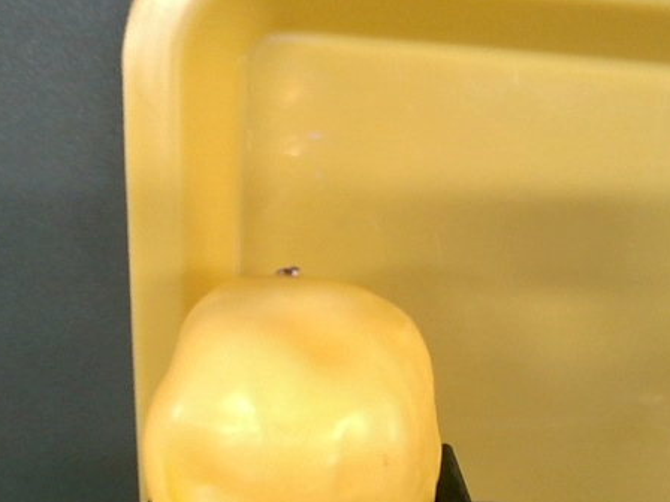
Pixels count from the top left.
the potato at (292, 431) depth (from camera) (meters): 0.110
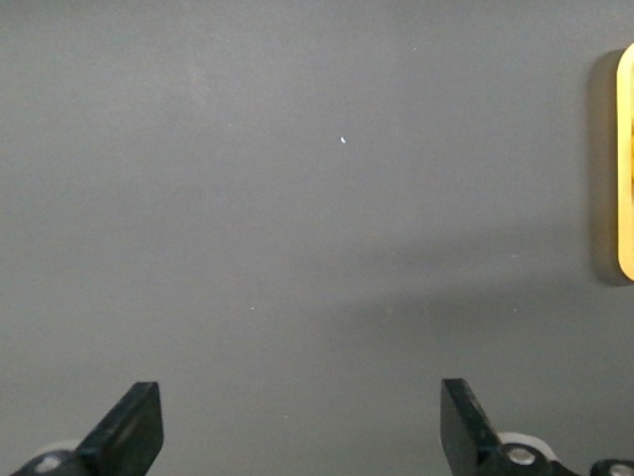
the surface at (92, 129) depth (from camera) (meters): 0.530
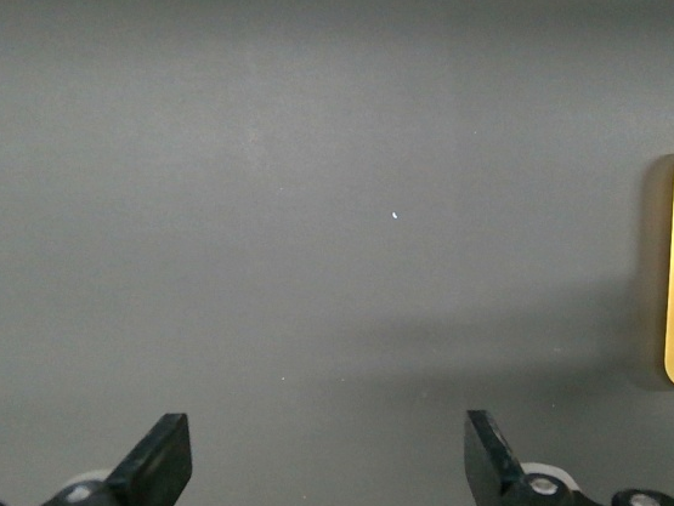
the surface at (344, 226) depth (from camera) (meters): 0.510
